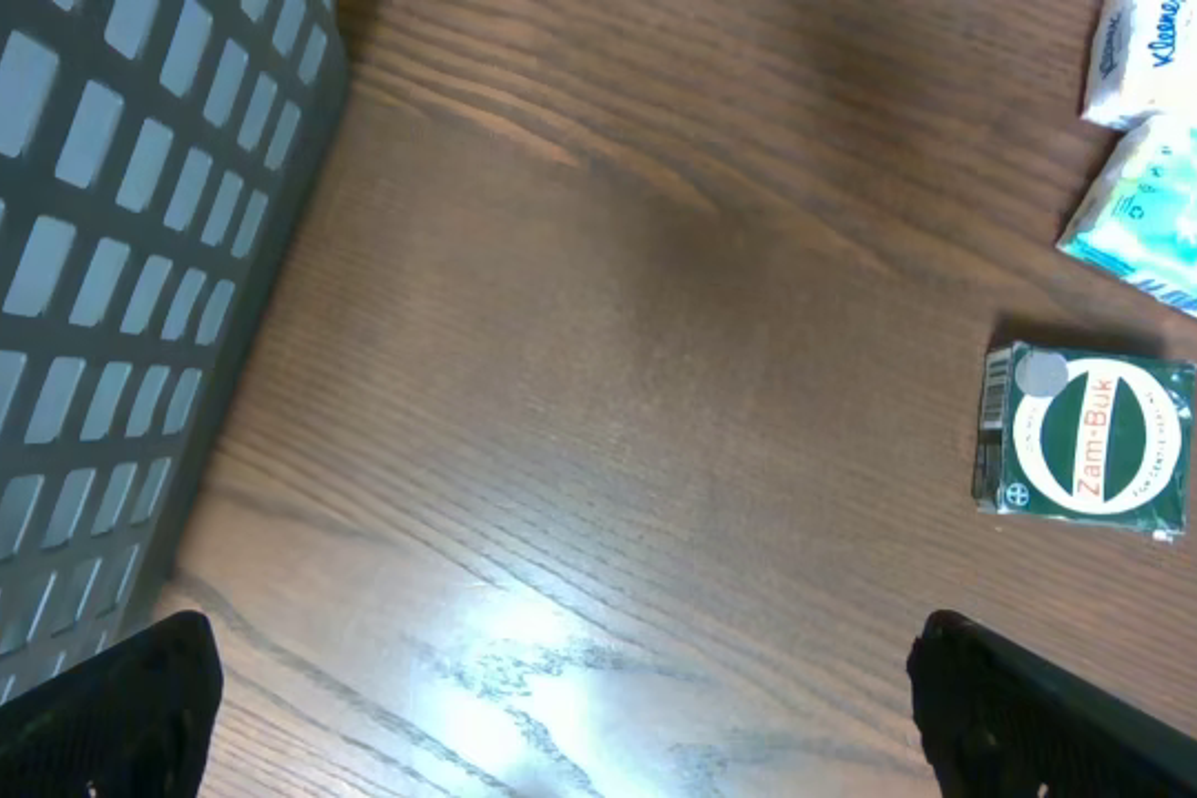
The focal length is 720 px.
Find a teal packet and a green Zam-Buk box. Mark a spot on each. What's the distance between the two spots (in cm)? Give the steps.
Teal packet: at (1164, 224), depth ≈ 25.3 cm
Green Zam-Buk box: at (1087, 413), depth ≈ 25.6 cm
Offset in the image plane ≈ 7.1 cm
Depth offset = 25.6 - 25.3 = 0.3 cm
Straight-line distance = √(offset in the image plane² + depth offset²) = √(7.1² + 0.3²) = 7.1 cm
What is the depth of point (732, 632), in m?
0.292
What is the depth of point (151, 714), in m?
0.080
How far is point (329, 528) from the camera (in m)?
0.317
